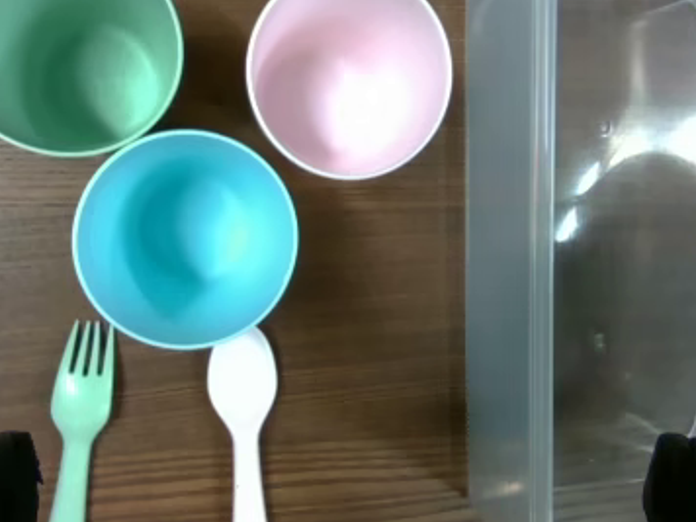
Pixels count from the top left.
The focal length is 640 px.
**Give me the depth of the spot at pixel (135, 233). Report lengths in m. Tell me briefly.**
The z-distance from the camera to the spot at pixel (135, 233) is 0.281 metres.

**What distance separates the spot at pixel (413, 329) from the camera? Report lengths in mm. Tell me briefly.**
The z-distance from the camera to the spot at pixel (413, 329) is 331 millimetres.

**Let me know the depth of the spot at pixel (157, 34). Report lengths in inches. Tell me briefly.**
Along the camera's viewing axis, the spot at pixel (157, 34) is 9.8 inches out.

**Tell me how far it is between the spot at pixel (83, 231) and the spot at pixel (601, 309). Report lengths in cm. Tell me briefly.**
distance from the spot at pixel (83, 231) to the spot at pixel (601, 309) is roughly 27.3 centimetres

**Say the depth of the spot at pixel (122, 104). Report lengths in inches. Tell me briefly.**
The depth of the spot at pixel (122, 104) is 11.2 inches.

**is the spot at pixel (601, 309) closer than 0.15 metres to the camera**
no

